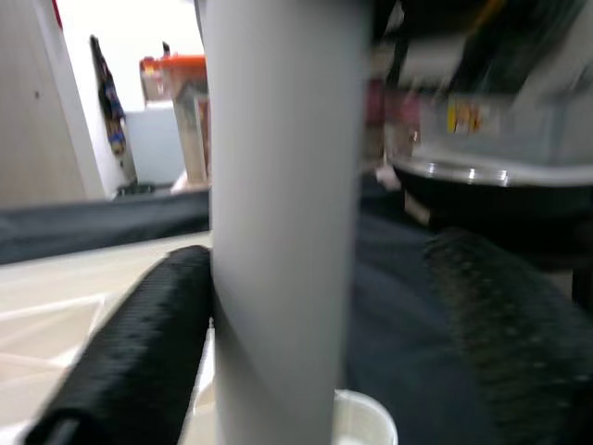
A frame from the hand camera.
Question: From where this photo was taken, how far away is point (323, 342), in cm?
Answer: 8.4 cm

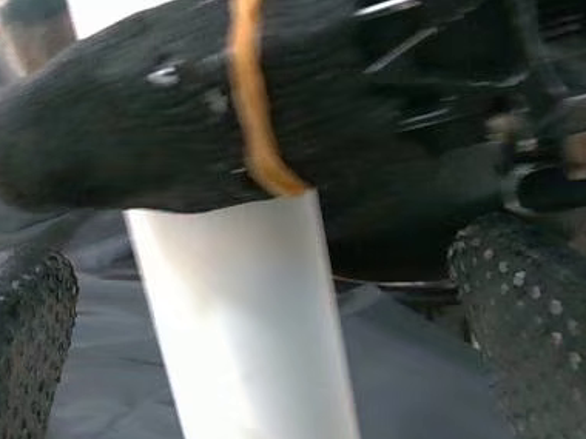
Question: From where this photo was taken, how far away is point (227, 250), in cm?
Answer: 12.1 cm

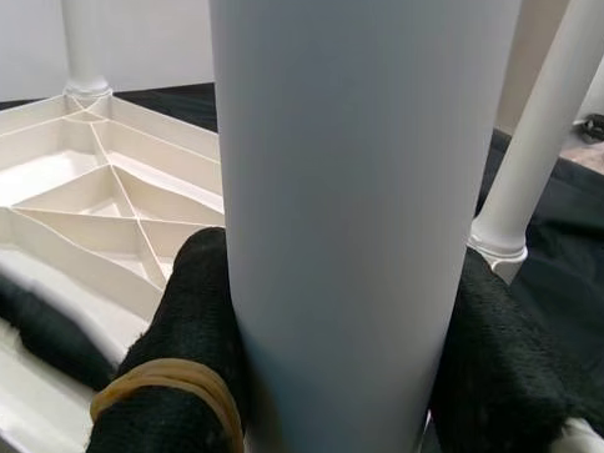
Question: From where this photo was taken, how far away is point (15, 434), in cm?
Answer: 23.2 cm

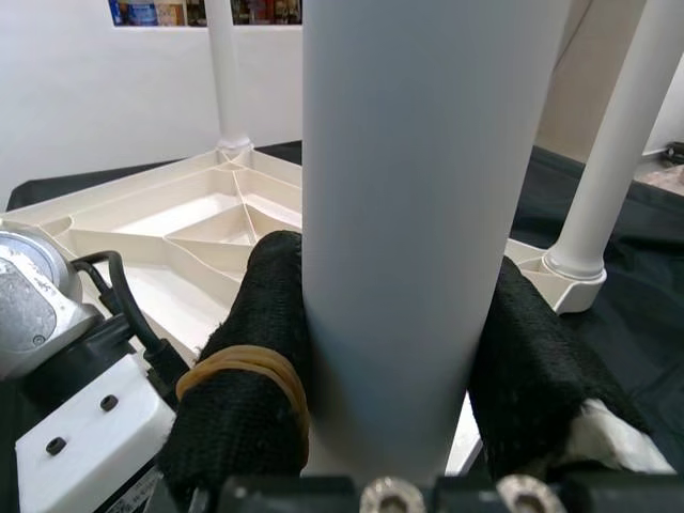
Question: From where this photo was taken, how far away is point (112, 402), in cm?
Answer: 14.1 cm

